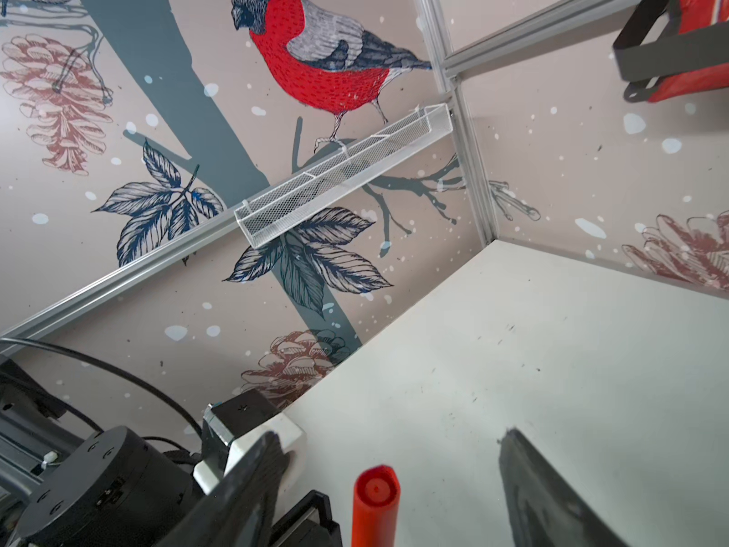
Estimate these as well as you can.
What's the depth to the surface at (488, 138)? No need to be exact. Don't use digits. six hundred ninety-eight millimetres
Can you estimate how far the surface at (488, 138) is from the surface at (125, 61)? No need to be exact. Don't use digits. six hundred eighty-three millimetres
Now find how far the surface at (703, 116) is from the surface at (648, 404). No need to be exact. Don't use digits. three hundred seventy millimetres
